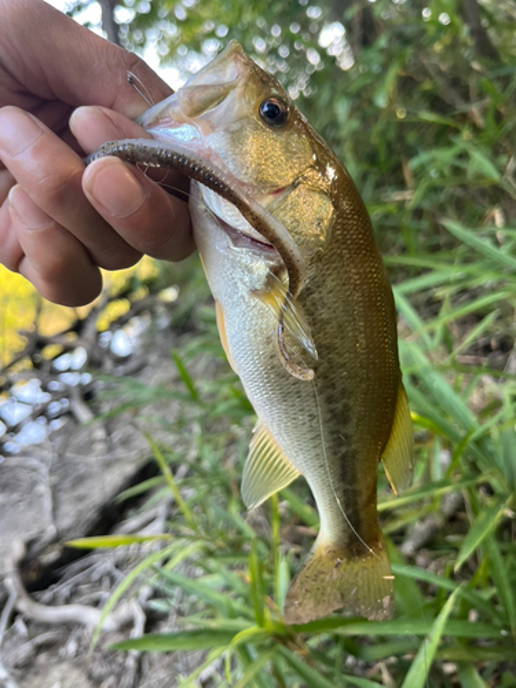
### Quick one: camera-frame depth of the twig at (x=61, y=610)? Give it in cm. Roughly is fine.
62

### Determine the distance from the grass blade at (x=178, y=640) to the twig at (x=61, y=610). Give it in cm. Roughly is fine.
34

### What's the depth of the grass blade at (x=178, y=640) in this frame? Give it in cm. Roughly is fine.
34

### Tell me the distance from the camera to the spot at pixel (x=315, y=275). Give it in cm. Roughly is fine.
30

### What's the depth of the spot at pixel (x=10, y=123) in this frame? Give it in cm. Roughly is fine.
31

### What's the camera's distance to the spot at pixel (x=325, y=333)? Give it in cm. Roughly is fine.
30

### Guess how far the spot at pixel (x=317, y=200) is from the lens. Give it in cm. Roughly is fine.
30

